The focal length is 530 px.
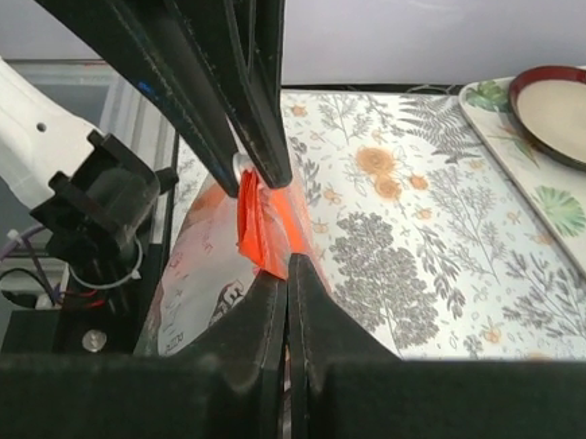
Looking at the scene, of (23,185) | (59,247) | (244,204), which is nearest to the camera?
(244,204)

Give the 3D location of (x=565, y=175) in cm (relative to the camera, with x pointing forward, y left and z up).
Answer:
(61.4, -31.9, 5.1)

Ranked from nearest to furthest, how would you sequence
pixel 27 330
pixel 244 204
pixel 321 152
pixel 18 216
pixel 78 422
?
pixel 78 422 → pixel 244 204 → pixel 27 330 → pixel 18 216 → pixel 321 152

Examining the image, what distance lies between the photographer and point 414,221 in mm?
566

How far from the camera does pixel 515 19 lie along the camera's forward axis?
0.691m

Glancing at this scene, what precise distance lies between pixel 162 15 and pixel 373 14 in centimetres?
58.2

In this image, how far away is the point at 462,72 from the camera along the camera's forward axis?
76.1 centimetres

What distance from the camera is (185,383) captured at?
0.033 meters

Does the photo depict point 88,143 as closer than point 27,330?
Yes

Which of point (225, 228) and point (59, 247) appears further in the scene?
point (59, 247)

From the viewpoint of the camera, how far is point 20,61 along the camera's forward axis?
2.213ft

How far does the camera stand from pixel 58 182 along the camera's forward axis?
14.48 inches

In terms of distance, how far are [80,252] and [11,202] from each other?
0.617ft

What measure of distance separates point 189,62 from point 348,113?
0.517 metres

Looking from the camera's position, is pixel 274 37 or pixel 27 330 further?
pixel 27 330

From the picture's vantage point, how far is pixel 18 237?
51.4 cm

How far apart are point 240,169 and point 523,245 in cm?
46.7

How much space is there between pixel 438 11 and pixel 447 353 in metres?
0.443

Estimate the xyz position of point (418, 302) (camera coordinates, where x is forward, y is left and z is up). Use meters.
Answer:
(0.507, -0.119, -0.079)

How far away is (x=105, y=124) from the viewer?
2.022 feet

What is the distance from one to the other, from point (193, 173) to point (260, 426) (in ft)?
1.794

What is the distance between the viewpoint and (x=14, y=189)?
0.377m

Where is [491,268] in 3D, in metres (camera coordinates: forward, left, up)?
(0.536, -0.200, -0.049)
